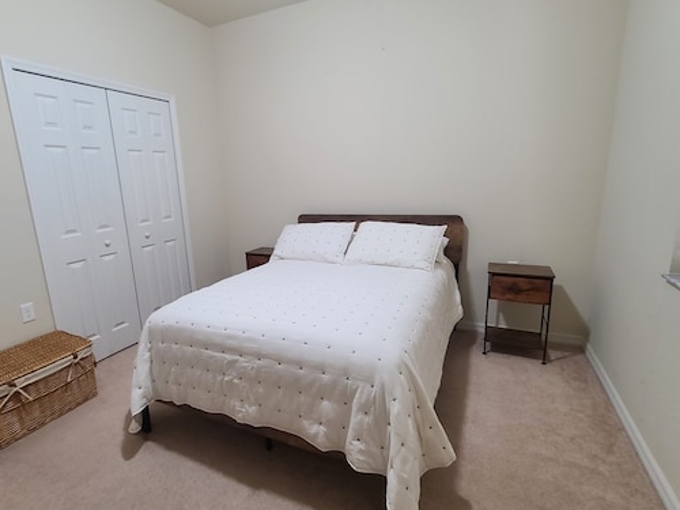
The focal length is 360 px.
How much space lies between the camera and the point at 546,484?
5.05ft

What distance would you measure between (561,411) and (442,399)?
0.59 meters

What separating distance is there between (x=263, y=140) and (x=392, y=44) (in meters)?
1.38

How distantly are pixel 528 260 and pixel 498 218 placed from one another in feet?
1.22

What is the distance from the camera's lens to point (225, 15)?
3083 mm

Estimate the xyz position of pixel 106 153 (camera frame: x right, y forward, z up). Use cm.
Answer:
(-167, 243, 73)

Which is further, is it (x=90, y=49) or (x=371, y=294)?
(x=90, y=49)

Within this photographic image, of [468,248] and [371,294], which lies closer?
[371,294]

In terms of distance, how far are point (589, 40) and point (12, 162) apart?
3568 mm

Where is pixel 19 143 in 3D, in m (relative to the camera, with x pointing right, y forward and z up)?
(-1.87, 1.93, 0.65)

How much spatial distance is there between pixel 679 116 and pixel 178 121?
10.5ft

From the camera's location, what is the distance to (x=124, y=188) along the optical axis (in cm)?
257

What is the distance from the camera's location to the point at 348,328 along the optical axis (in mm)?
1470

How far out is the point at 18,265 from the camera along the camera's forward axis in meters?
1.98

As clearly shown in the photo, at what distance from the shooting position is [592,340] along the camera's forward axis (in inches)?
101

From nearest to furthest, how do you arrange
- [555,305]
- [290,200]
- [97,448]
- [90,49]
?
[97,448]
[90,49]
[555,305]
[290,200]

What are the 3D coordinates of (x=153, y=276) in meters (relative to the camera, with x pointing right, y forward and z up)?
(-1.58, 2.89, -0.18)

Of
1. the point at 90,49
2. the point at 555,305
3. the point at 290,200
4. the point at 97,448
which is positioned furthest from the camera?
the point at 290,200

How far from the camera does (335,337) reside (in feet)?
4.60

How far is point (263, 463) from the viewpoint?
5.30ft

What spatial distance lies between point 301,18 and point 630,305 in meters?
3.05

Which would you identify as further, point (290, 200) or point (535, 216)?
point (290, 200)

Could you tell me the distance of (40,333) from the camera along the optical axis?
2.12m
